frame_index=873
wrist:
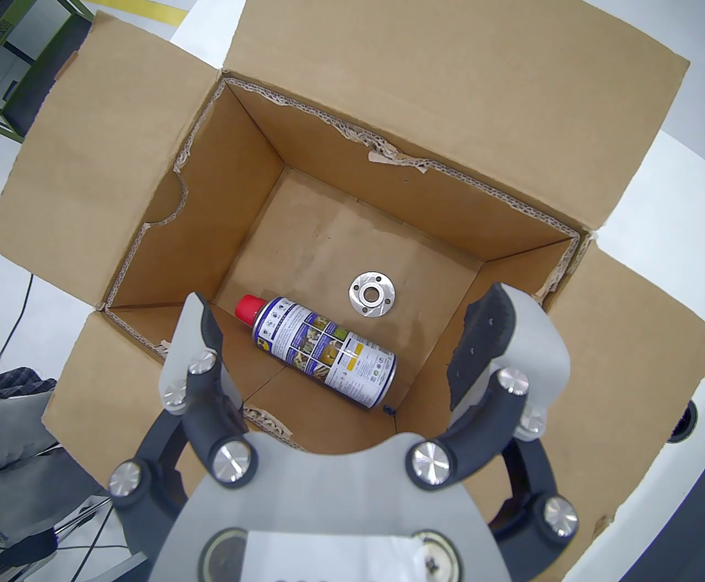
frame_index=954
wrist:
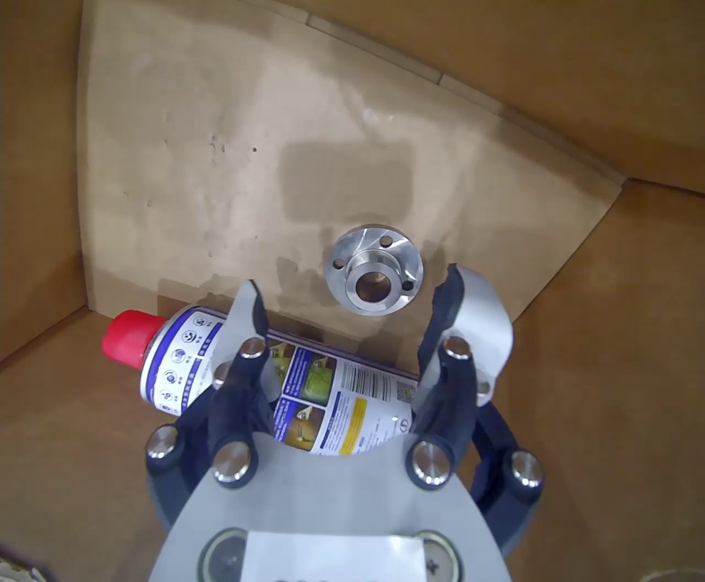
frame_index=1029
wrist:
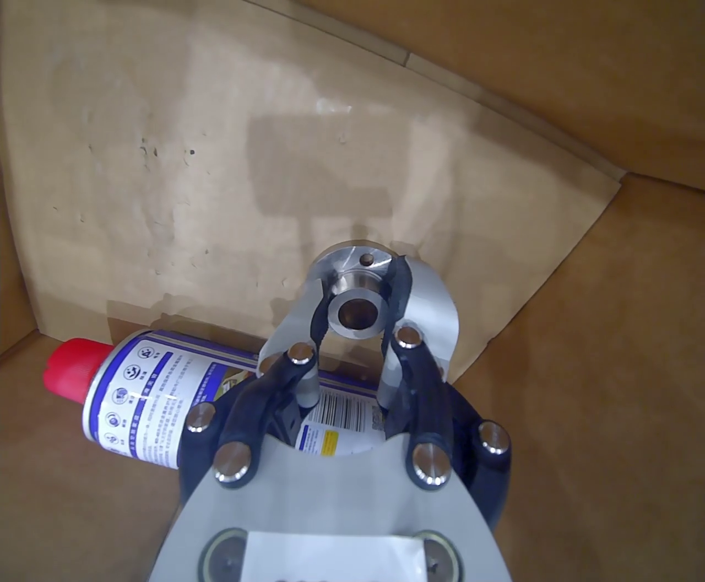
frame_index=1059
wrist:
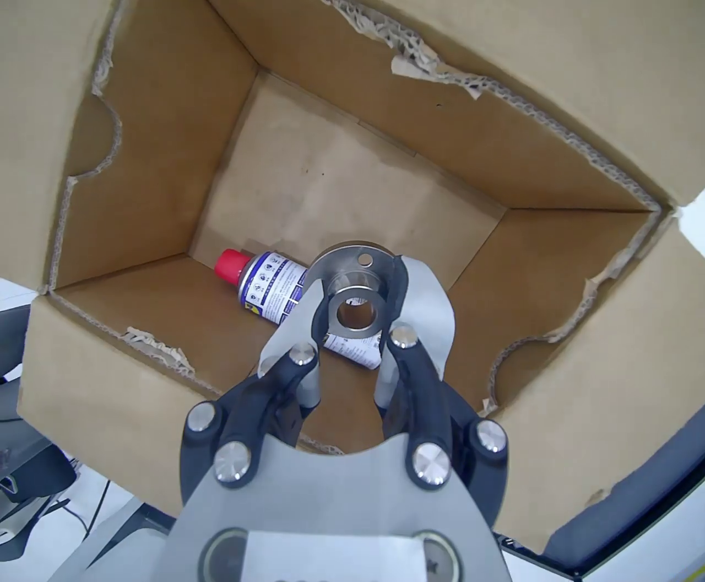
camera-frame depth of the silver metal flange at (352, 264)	12.3cm
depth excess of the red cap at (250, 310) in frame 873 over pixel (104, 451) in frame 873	10.8cm
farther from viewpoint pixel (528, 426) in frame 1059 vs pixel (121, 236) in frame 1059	pixel (121, 236) in frame 1059
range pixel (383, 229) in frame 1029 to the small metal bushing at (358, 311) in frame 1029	4.0cm
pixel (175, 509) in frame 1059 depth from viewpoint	19.0cm
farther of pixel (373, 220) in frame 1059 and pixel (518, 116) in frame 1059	pixel (373, 220) in frame 1059
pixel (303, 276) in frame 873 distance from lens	34.5cm
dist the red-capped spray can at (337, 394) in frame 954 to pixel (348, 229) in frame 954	9.0cm
